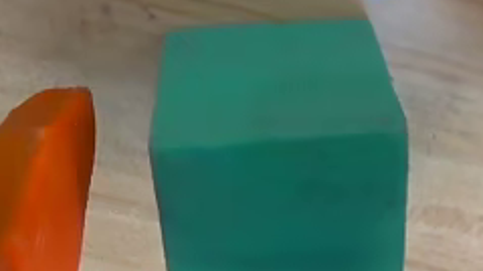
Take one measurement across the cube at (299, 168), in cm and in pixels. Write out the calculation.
Physical span ≈ 3.9 cm
Edge pixels: (153, 176), (407, 163)
Span in pixels = sqrt((407 - 153)^2 + (176 - 163)^2) = 254 px
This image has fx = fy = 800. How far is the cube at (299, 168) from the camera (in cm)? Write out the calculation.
Depth = focal length * physical span / span in pixels = 800 * 3.9 / 254 = 12.3 cm
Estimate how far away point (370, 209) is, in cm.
12.7
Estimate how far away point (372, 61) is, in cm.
13.9
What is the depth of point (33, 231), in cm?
10.3
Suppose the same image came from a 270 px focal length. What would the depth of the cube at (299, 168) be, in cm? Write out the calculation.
Depth = focal length * physical span / span in pixels = 270 * 3.9 / 254 = 4.1 cm
